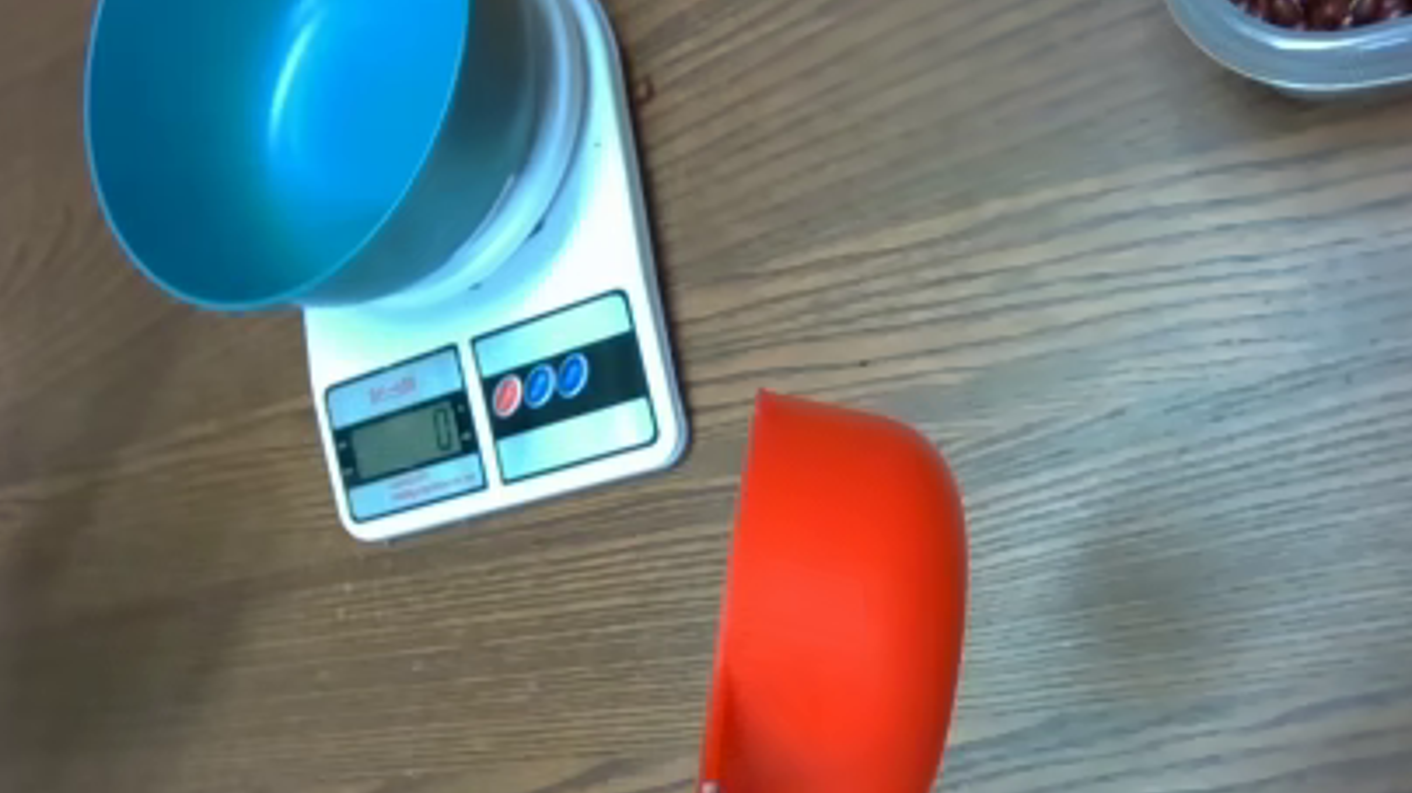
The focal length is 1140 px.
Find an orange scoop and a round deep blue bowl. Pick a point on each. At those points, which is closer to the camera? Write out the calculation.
Orange scoop: at (844, 585), depth: about 12.4 cm
Round deep blue bowl: at (309, 47), depth: about 42.8 cm
Comparison: 12.4 < 42.8
Answer: orange scoop
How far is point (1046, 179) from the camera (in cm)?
35.3
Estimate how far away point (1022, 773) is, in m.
0.35
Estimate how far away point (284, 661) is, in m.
0.48
